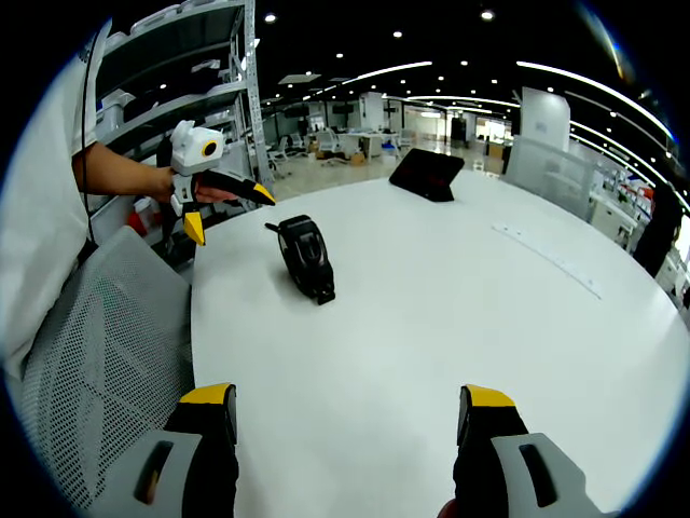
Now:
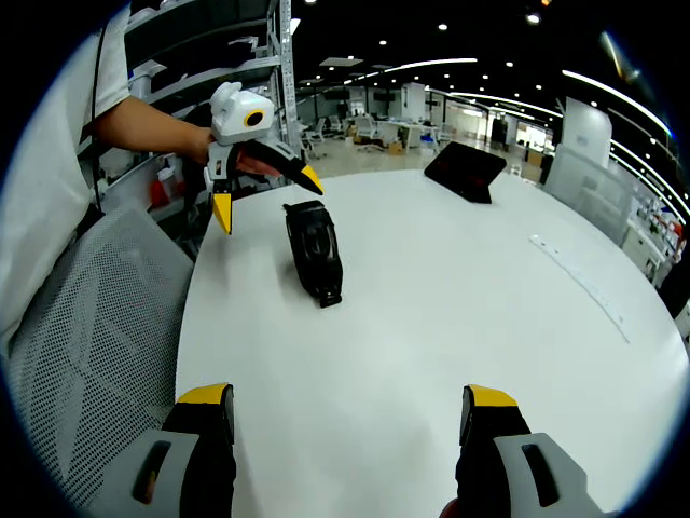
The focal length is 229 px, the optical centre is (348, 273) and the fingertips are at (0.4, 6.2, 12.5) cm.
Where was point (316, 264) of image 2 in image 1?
[309, 269]
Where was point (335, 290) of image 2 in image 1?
[329, 288]
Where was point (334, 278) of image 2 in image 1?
[327, 279]
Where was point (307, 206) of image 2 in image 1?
[296, 220]
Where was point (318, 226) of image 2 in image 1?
[310, 235]
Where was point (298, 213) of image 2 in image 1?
[288, 227]
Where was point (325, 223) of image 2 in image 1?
[314, 233]
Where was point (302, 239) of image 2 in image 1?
[296, 247]
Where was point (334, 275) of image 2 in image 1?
[326, 276]
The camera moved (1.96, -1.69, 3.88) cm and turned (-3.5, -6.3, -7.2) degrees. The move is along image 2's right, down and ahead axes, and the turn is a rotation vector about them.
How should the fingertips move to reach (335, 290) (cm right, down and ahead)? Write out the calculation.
In image 1: (329, 288)
Lens distortion: small
Corrected for the turn = (329, 288) rotated by (3.5, 6.3, 7.2) degrees = (353, 273)
Shift in x = 353 - 335 = 18 px
Pixels from centre = 353 - 348 = 5 px
Depth = (focal length · move right - pixels from centre · move ahead) / shift = (229 · 1.96 - 5 · 3.88) / 18 = (448.84 - 19.4) / 18 = 429.44 / 18 = 23.9 cm
Right of the camera = (x - centre x) · depth / focal length = (335 - 348) · 23.9 / 229 = -1.4 cm
Down from the camera = (y - centre y) · depth / focal length = (290 - 273) · 23.9 / 229 = 1.8 cm
From the fingertips = (right, down, depth) - fingertips = (-1.4, 1.8, 23.9) - (0.4, 6.2, 12.5) = (-1.8, -4.4, 11.4) cm
Is that point where the fingertips would close? no
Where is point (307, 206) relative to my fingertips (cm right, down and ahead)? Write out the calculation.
In image 1: (296, 220)
Lens distortion: small
Corrected for the turn = (296, 220) rotated by (3.5, 6.3, 7.2) degrees = (329, 202)
Shift in x = 329 - 307 = 22 px
Pixels from centre = 329 - 348 = -19 px
Depth = (focal length · move right - pixels from centre · move ahead) / shift = (229 · 1.96 - (-19) · 3.88) / 22 = (448.84 - (-73.72)) / 22 = 522.56 / 22 = 23.8 cm
Right of the camera ≈ -4.4 cm
Down from the camera ≈ -7.3 cm
From the fingertips = (right, down, depth) - fingertips = (-4.4, -7.3, 23.8) - (0.4, 6.2, 12.5) = (-4.8, -13.5, 11.3) cm
Is that point where the fingertips would close? no
